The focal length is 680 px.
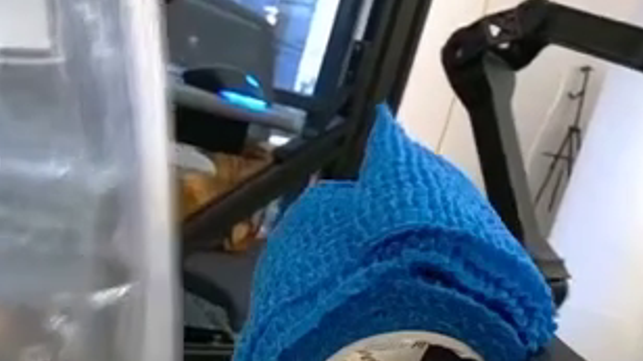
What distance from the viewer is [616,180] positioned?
2929 mm

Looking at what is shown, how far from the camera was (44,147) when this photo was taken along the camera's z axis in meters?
0.16

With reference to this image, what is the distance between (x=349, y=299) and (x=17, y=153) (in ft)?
0.31

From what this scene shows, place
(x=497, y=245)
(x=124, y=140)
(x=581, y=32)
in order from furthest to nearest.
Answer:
(x=581, y=32) > (x=124, y=140) > (x=497, y=245)

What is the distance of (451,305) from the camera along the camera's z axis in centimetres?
9.3

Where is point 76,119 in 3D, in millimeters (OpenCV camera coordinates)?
(-52, -13, 156)

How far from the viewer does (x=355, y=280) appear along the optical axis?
0.319 ft

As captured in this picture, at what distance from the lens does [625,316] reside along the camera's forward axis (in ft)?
9.69

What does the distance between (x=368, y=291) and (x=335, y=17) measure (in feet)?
11.79

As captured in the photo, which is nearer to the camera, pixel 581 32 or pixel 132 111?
pixel 132 111

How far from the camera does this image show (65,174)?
0.15m

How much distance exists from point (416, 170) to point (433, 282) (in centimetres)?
2.6

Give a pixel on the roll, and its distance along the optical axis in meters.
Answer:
[376, 324], 0.096 meters

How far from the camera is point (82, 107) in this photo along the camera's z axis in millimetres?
156

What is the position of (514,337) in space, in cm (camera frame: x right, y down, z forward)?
(2.6, 2.1, 8.9)

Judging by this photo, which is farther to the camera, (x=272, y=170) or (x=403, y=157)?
(x=272, y=170)

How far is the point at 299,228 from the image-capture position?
0.12 m

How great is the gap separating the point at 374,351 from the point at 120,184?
7.9 cm
